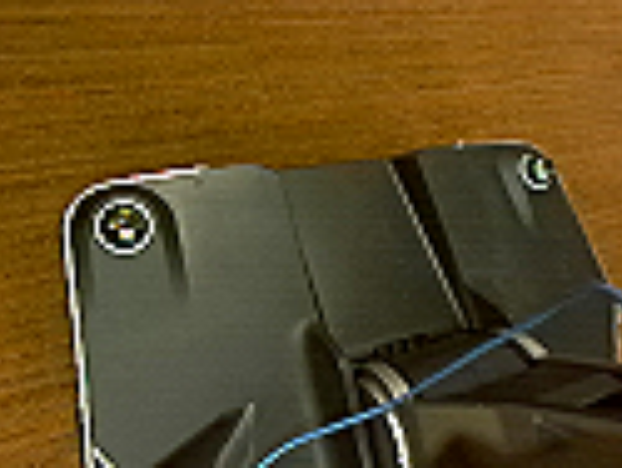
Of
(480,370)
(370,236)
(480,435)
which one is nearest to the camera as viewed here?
(480,435)

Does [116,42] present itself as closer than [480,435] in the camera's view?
No

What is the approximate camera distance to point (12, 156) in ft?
2.244

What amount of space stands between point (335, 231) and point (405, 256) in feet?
0.311

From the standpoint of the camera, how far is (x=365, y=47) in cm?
89.3

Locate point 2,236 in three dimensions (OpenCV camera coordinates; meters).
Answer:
(-0.460, 0.004, 0.675)

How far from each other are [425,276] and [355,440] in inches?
9.22

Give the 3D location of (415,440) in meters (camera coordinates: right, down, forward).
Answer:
(0.083, 0.164, 0.358)

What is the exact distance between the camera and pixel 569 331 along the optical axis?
57.1 centimetres

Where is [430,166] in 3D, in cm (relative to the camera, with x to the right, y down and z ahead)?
(15.6, -8.8, 59.0)

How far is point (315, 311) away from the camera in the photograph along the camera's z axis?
0.473 m

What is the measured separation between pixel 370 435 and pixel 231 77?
656 millimetres

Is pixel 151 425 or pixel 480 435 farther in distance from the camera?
pixel 151 425

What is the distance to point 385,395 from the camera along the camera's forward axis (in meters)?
0.384

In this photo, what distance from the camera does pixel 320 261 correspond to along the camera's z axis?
0.534 m

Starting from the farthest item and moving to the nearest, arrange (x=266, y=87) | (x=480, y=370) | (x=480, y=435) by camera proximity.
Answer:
(x=266, y=87)
(x=480, y=370)
(x=480, y=435)

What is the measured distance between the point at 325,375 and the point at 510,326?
9.70 inches

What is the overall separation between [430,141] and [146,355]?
0.532 metres

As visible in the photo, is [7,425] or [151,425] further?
[7,425]

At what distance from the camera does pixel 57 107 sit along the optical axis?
2.394 ft

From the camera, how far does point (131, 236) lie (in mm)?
442

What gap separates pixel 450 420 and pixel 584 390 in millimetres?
94

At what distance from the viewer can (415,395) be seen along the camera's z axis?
373 mm
